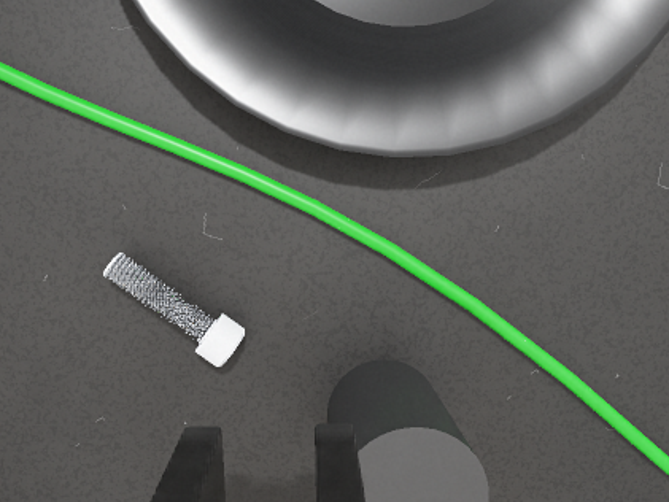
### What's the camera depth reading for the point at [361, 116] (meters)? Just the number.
0.219

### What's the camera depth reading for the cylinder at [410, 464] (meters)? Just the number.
0.186

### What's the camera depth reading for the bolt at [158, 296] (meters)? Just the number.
0.228

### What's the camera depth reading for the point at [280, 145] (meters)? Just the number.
0.237

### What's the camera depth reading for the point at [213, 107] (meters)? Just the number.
0.233

